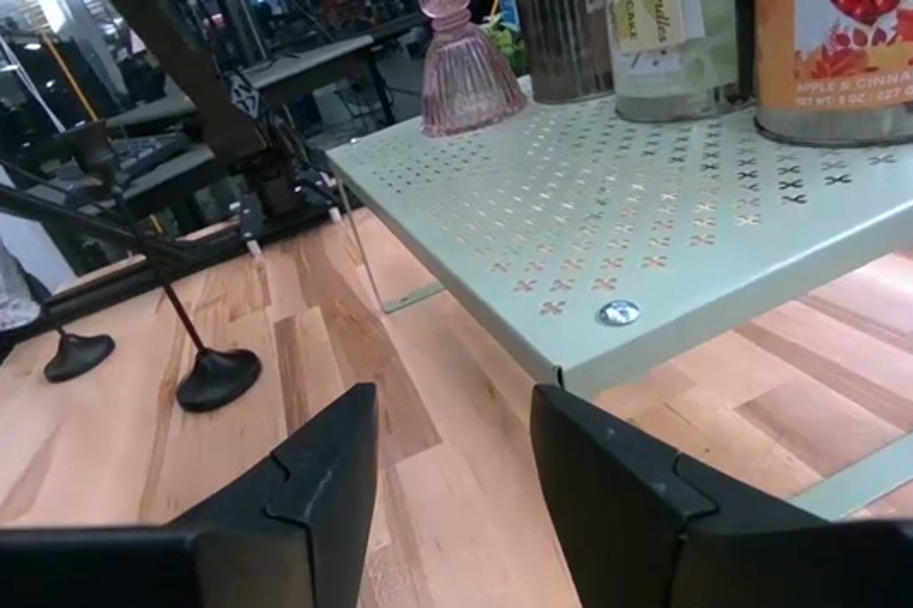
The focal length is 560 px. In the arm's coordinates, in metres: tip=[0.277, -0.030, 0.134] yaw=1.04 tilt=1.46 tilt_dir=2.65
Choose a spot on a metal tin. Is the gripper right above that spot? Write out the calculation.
Metal tin: at (555, 60)
Going straight down, the gripper lands: below the picture
Error right in the picture ≈ 0.080 m
Error up in the picture ≈ 0.257 m
Picture right, in the arm's axes = (cos(yaw), sin(yaw)) = (cos(1.04), sin(1.04)) = (0.506, 0.862)
Picture up, in the arm's axes = (-sin(yaw), cos(yaw)) = (-0.862, 0.506)
Move = error right × picture right + error up × picture up = 0.080 × (0.506, 0.862) + 0.257 × (-0.862, 0.506) = (-0.181, 0.199) m
Goal = tip + move = (0.277, -0.030) + (-0.181, 0.199) = (0.096, 0.169) m
Length of the move = √((-0.181)² + 0.199²) = 0.269 m
Lined up (within 0.02 m)? 0.269 ≥ 0.02, so no
